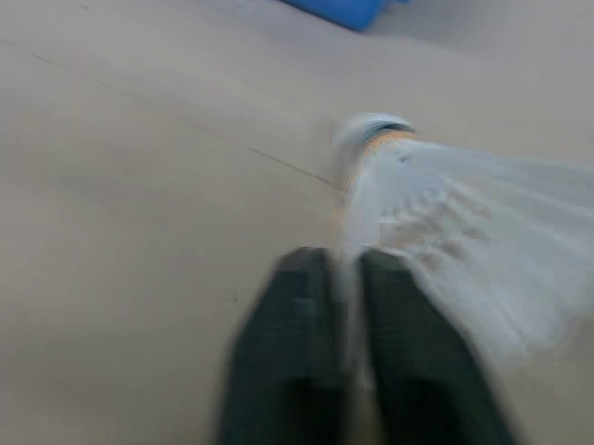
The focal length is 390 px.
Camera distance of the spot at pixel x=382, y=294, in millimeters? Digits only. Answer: 71
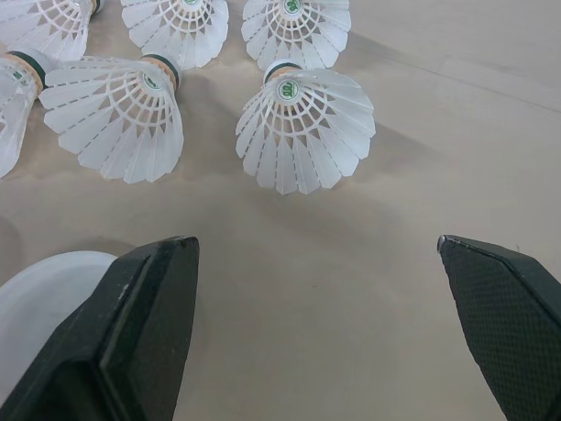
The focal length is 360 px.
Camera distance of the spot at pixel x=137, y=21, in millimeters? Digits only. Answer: 218
